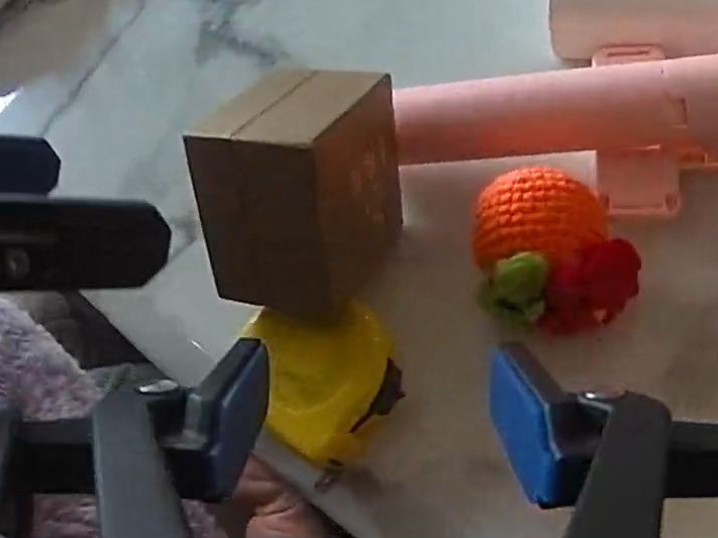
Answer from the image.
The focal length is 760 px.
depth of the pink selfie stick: 227 mm
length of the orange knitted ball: 39 mm
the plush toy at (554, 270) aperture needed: 49 mm
